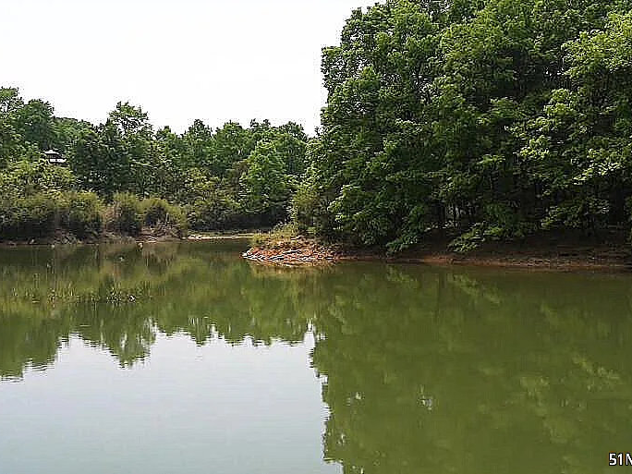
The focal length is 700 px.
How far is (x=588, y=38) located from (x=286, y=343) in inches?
620

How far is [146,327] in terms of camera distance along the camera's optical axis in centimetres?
1398

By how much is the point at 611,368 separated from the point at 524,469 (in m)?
4.06

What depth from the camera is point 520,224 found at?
25472 millimetres

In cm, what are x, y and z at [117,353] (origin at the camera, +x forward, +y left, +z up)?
(1159, 324, -190)

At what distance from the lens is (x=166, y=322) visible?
1461 centimetres

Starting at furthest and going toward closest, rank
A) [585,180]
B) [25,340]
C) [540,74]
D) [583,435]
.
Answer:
[540,74]
[585,180]
[25,340]
[583,435]

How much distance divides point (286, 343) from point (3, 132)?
2111 inches

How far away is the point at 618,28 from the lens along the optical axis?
21044mm

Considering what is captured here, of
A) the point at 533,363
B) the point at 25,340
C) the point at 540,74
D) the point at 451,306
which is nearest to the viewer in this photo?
the point at 533,363

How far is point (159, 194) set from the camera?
209 ft

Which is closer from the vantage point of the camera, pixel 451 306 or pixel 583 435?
pixel 583 435

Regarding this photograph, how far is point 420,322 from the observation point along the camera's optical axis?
13686 millimetres

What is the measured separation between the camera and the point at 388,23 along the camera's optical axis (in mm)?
29686

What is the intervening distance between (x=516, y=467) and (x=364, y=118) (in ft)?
81.1

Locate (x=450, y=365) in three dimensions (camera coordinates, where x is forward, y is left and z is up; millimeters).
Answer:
(9752, -1877, -1793)

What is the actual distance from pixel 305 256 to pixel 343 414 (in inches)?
919

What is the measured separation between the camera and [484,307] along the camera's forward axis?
15.2m

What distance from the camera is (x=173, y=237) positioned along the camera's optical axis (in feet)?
182

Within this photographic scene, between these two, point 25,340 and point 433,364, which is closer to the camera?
point 433,364

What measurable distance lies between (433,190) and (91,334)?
17975 millimetres

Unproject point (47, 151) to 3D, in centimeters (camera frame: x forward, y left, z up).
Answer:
(7628, 2878, 912)

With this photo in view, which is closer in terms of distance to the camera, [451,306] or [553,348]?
[553,348]
